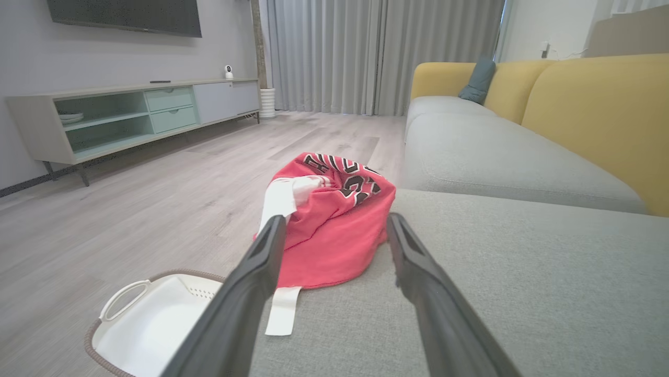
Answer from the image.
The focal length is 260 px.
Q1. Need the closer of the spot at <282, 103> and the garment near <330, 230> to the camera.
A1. the garment near <330, 230>

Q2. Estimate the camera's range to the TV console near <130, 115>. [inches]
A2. 64.7 in

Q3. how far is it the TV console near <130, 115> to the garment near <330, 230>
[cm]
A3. 198.8 cm

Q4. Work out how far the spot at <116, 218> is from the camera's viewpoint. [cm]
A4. 113.2 cm

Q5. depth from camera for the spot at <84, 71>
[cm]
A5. 159.7 cm

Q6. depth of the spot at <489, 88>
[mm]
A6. 2091 mm

